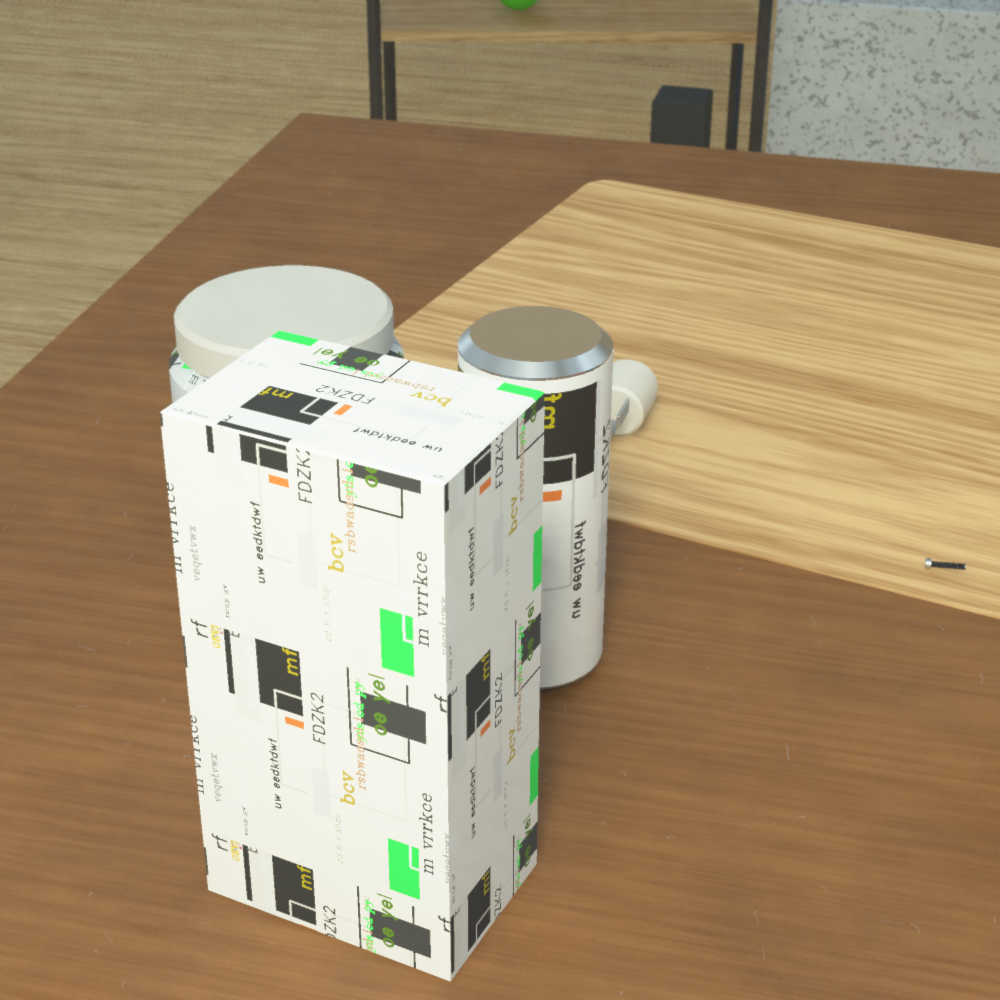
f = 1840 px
The vector from the plug seen at <631, 396> to the surface at <488, 654> has a length of 13.1 in.
The camera is separated from the plug seen at <631, 396> by 32.6 in.
Taking the surface at <453, 458> as the reference, the surface at <589, 467> is farther away by 6.2 in.
Between the bolt seen at <944, 565> and the box seen at <362, 639>, the one lying at greater depth is the bolt.
Looking at the surface at <570, 506> and the surface at <488, 654>, the one further back is the surface at <570, 506>.
The range from the camera to the surface at <265, 847> is 21.9 in.
Seen from the camera, the surface at <182, 763> lies at a depth of 25.0 in.
